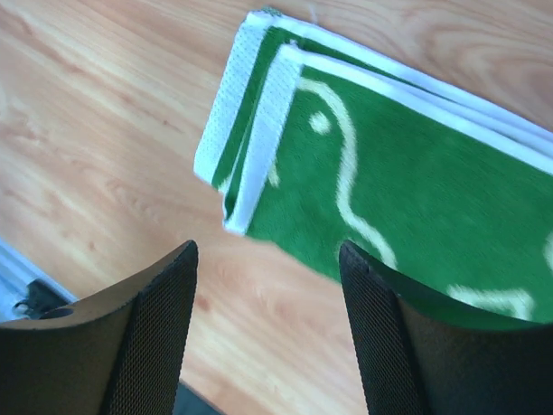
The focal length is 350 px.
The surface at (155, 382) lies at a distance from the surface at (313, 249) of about 0.142 m.
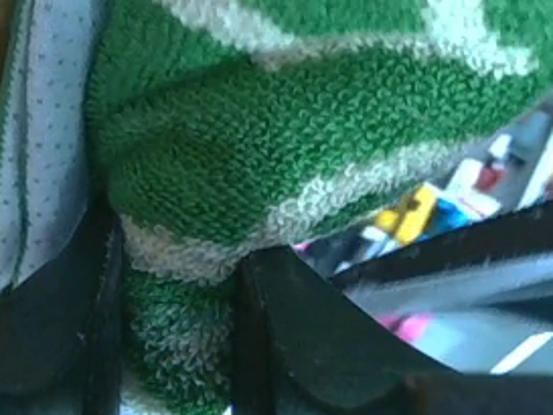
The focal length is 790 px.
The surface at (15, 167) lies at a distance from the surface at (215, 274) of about 0.032 m.
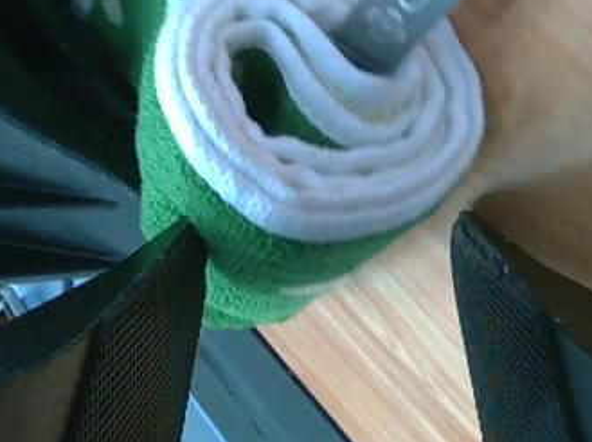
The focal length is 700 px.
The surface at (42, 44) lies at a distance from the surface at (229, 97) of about 0.094 m.
